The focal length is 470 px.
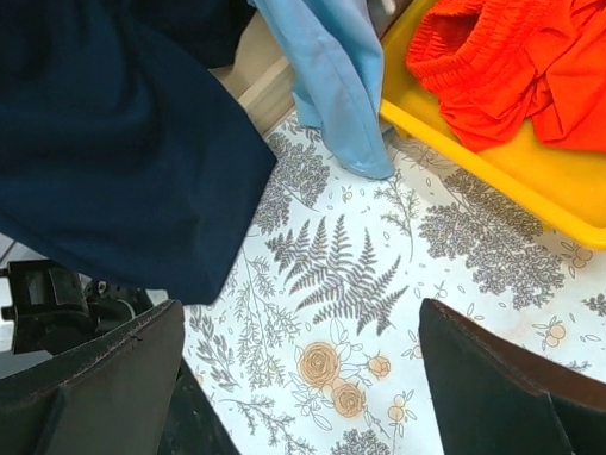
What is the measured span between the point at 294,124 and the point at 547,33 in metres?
0.256

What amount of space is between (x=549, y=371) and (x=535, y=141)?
0.333 m

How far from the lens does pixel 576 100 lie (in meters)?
0.333

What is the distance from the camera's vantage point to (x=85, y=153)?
1.301ft

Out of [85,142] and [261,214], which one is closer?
[85,142]

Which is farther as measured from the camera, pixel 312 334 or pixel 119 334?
pixel 312 334

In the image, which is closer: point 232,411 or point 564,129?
point 564,129

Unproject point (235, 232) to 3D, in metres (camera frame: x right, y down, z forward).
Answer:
(-0.070, 0.006, 0.485)

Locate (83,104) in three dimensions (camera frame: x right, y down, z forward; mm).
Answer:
(-191, -107, 412)

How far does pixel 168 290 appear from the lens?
0.462m

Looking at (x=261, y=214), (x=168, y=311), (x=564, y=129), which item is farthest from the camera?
(x=261, y=214)

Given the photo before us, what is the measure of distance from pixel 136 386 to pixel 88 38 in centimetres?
42.2

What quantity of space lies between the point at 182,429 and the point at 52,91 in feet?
1.109

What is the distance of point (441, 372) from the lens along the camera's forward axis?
124 millimetres

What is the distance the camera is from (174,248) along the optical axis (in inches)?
18.15

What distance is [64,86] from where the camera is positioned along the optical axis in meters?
0.411

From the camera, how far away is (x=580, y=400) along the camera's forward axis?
6.9 cm

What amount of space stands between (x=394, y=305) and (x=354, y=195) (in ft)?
0.372

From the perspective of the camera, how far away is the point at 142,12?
48.0 cm

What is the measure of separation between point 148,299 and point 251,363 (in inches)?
6.53

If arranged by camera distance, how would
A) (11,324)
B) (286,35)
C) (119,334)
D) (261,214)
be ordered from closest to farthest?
(119,334)
(286,35)
(11,324)
(261,214)

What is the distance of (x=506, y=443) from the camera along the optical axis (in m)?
0.083

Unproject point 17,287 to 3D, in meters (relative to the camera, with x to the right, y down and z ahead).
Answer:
(-0.261, 0.055, 0.422)
